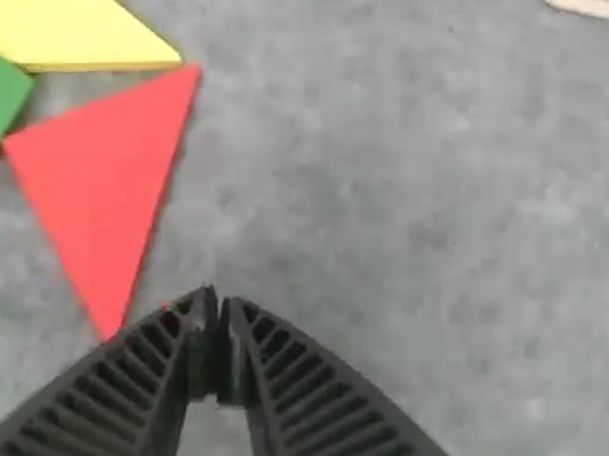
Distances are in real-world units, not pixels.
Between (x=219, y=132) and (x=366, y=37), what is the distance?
70 millimetres

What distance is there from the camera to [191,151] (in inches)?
8.67

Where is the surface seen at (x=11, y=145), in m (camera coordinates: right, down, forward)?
(-0.084, -0.024, 0.193)

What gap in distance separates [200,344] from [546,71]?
0.218 metres

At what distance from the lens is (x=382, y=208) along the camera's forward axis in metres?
0.244

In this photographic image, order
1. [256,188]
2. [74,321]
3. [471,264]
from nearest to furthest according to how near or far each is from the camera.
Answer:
1. [74,321]
2. [256,188]
3. [471,264]

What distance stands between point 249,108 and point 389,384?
0.331 ft

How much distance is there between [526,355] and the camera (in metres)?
0.257

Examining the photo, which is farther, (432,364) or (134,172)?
(432,364)

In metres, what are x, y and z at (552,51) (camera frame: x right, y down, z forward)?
(0.100, -0.071, 0.285)

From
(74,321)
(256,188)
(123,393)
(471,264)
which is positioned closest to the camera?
(123,393)

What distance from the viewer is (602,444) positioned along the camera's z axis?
0.865 ft

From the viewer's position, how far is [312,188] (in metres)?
0.234

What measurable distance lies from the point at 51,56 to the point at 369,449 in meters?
0.158

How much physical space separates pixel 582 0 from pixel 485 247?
12.0cm

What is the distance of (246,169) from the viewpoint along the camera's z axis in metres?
0.226

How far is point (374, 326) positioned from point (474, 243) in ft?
0.168

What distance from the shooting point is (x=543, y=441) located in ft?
0.831

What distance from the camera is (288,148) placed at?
0.233m

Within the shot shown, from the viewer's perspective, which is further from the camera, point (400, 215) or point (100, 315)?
point (400, 215)

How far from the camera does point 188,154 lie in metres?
0.219

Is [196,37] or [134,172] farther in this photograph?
[196,37]

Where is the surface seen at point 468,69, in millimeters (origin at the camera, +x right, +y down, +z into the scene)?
(62, -61, 268)
